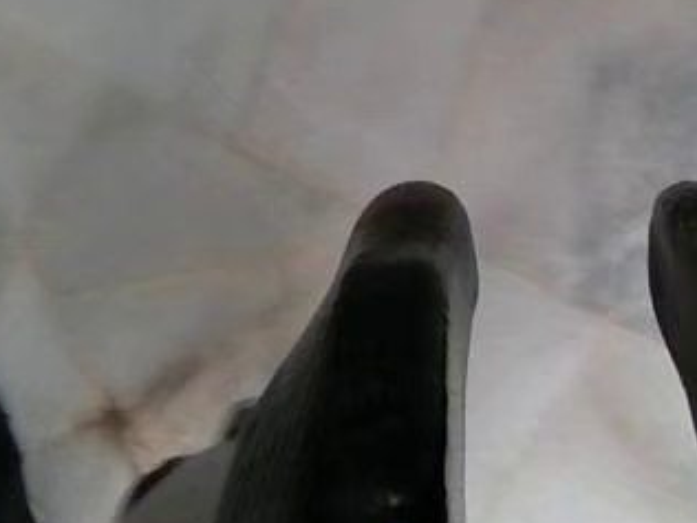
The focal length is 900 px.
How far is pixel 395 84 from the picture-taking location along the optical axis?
0.645 metres

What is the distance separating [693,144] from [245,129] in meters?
0.328

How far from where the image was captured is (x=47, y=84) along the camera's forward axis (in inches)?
27.32

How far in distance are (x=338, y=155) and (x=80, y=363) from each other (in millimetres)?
238

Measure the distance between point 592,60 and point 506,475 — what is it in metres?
0.302

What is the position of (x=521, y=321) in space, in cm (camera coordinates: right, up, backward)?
(12.4, -4.2, -63.1)

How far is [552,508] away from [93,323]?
1.161 feet

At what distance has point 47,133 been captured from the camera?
0.691 metres

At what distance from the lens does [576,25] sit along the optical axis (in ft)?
2.042

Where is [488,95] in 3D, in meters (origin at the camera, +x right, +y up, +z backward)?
(0.102, 0.120, -0.634)

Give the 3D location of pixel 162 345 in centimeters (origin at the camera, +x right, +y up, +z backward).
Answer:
(-13.2, -5.8, -67.4)

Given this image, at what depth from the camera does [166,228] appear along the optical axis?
2.211 feet

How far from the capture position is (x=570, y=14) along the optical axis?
0.623 meters

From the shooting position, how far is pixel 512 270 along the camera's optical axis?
2.075ft

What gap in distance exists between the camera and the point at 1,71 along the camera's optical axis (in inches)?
27.70

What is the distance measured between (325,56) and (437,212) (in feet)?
1.905

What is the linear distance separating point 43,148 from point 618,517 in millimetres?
496

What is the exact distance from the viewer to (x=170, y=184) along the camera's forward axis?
0.674 meters
